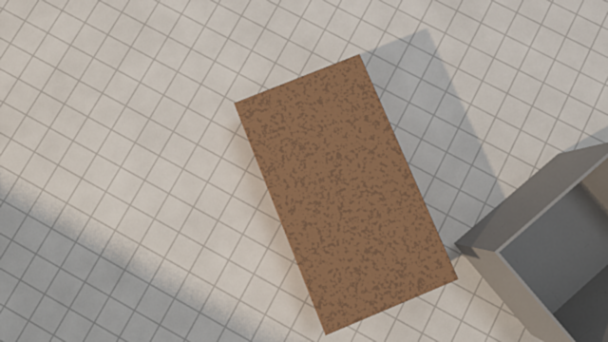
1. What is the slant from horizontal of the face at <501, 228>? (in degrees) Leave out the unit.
90
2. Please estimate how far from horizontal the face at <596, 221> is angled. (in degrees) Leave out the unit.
0
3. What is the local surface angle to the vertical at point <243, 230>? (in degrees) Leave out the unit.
90
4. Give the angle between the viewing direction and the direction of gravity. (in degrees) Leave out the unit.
6
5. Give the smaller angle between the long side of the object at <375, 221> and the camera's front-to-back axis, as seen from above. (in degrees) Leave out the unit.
22
